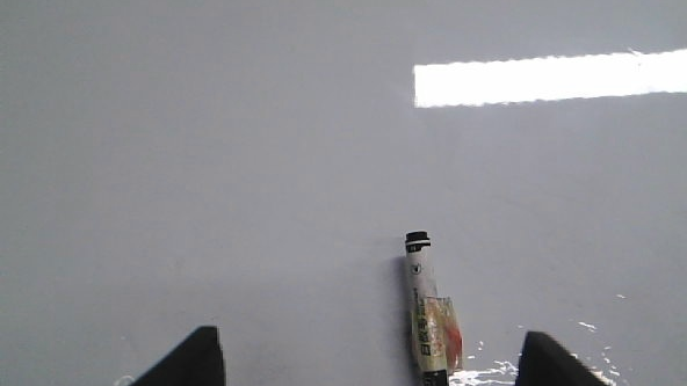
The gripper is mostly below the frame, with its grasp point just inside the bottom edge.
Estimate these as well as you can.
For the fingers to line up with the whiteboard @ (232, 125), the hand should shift ninety millimetres left.
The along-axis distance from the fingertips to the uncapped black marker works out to one hundred eighty-two millimetres.
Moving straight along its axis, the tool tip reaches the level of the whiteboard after two hundred eighty-eight millimetres.
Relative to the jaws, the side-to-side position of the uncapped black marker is thirty-eight millimetres right.
